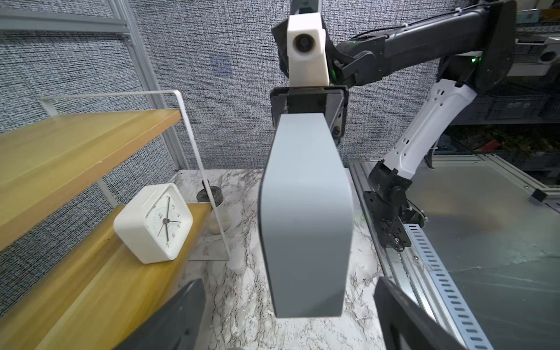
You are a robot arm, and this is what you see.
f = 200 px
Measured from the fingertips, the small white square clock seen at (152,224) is 9.1 in away.
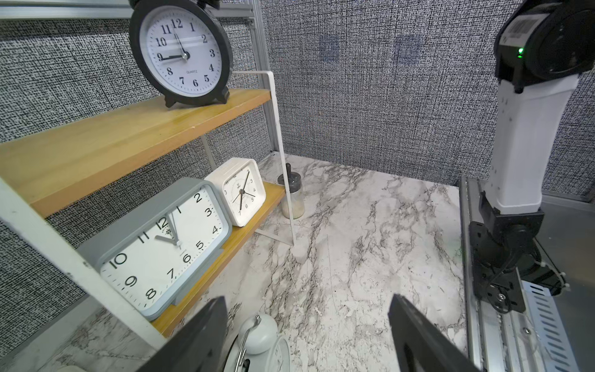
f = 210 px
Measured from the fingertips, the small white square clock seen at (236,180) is 10.3 in away.
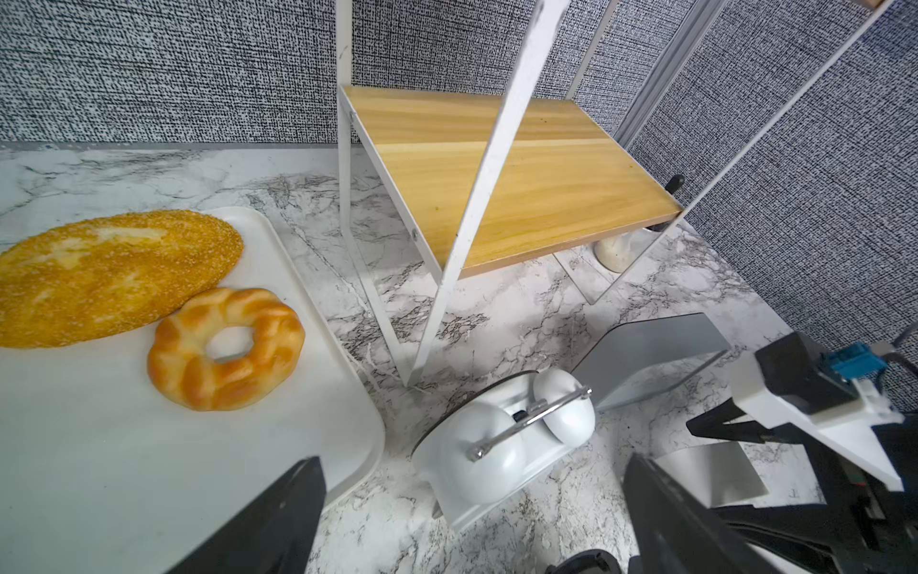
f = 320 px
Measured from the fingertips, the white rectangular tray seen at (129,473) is 10.3 in away.
